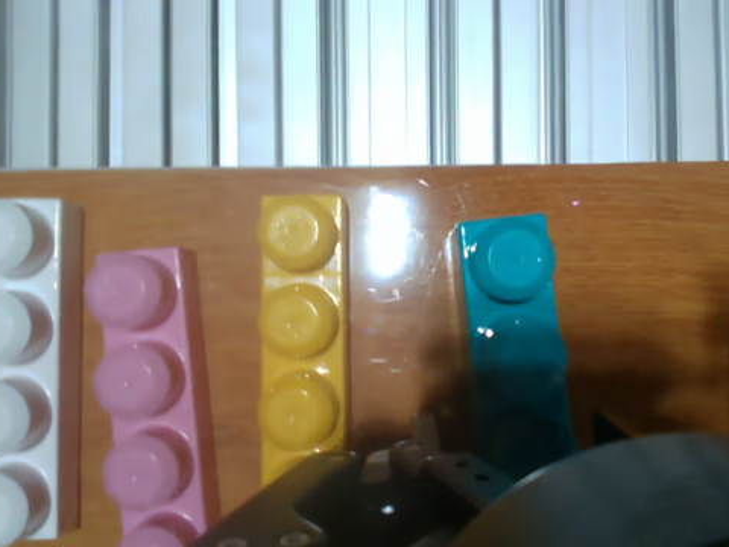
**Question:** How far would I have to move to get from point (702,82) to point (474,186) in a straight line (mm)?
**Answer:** I'd say 102 mm.

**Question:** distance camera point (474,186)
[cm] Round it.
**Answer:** Roughly 27 cm from the viewpoint.

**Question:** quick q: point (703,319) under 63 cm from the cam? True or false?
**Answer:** true

